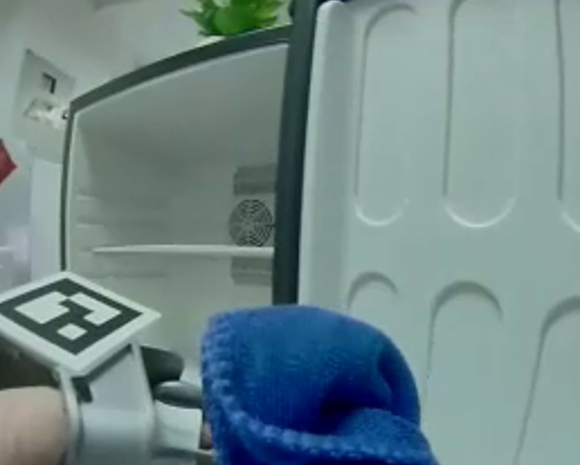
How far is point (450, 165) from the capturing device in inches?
7.04

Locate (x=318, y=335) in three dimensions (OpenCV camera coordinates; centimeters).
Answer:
(0.7, 2.9, 9.3)

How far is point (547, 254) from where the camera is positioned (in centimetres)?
13.6

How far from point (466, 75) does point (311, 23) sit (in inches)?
4.91

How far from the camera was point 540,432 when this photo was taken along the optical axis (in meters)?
0.121

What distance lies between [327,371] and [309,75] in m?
0.216

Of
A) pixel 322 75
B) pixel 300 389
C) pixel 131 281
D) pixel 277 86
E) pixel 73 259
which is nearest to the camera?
pixel 300 389

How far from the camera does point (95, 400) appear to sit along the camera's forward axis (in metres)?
0.108

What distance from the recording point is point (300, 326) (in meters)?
0.095

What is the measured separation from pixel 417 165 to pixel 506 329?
10.6cm

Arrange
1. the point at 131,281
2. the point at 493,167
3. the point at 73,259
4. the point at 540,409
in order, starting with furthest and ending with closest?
the point at 131,281 → the point at 73,259 → the point at 493,167 → the point at 540,409

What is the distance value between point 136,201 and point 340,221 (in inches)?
18.33

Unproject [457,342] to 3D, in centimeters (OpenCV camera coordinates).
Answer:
(9.1, 5.7, 16.3)

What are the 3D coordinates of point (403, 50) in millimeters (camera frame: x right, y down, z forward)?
(66, -118, 207)

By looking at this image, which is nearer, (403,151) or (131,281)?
(403,151)

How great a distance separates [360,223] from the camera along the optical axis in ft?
0.708

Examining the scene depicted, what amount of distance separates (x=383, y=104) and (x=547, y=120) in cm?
9.9

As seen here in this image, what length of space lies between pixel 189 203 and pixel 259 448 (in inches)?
23.79

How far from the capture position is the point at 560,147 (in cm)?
13.8

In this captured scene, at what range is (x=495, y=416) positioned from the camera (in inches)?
5.51

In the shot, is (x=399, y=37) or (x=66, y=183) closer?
(x=399, y=37)

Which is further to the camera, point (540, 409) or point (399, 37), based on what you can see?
point (399, 37)

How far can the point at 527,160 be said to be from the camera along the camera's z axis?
150 mm
